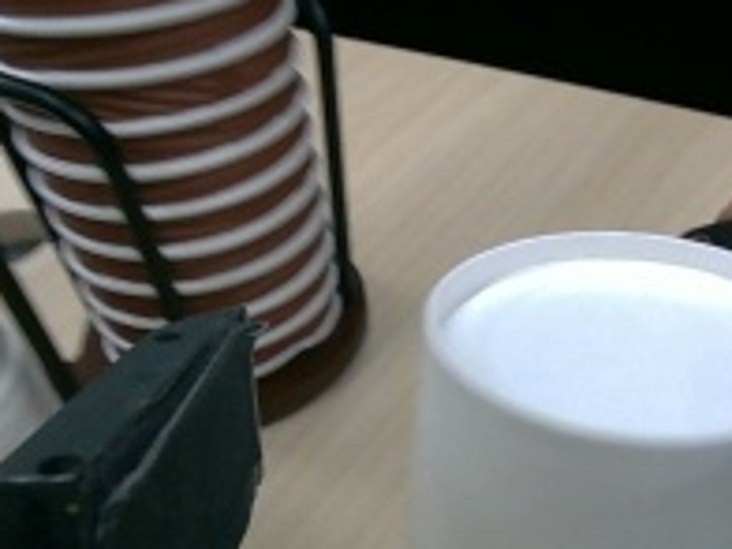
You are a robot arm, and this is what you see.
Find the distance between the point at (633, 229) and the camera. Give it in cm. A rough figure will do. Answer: Depth: 35 centimetres.
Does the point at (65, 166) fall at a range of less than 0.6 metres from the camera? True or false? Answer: True
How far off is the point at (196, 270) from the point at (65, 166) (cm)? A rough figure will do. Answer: Close to 5 centimetres.
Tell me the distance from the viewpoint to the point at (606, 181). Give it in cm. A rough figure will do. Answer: That's 38 centimetres.
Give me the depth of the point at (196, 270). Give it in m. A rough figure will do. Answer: About 0.26 metres.
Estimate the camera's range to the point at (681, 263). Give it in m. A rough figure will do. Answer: Depth: 0.10 metres.
